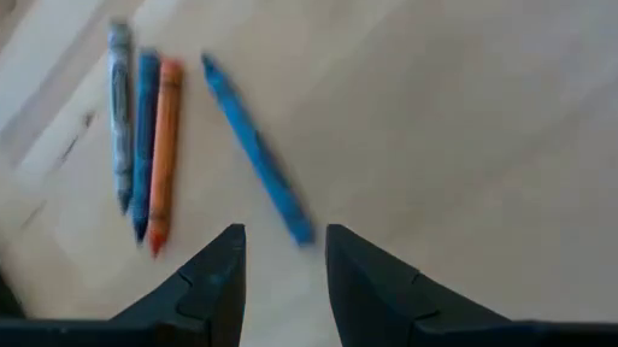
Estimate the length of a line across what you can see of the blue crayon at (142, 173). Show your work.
Physical size ≈ 9.2 cm
Edges: (138, 244), (150, 50)
Size in the image = √((150 − 138)² + (244 − 50)²) = 194 px
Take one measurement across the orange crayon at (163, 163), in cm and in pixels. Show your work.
Physical size ≈ 9.1 cm
Edges: (156, 255), (173, 58)
Size in the image = √((173 − 156)² + (255 − 58)²) = 198 px
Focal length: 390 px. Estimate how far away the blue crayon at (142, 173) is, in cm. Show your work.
Distance from the camera = focal length × physical size ÷ size in the image = 390 × 9.2 ÷ 194 = 18.5 cm
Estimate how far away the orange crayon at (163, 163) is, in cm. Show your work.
Distance from the camera = focal length × physical size ÷ size in the image = 390 × 9.1 ÷ 198 = 17.9 cm
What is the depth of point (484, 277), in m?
0.135
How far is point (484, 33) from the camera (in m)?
0.130
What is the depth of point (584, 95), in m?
0.121
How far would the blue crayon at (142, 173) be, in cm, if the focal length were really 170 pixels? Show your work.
Distance from the camera = focal length × physical size ÷ size in the image = 170 × 9.2 ÷ 194 = 8.1 cm
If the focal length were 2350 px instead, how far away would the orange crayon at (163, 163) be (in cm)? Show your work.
Distance from the camera = focal length × physical size ÷ size in the image = 2350 × 9.1 ÷ 198 = 108.0 cm
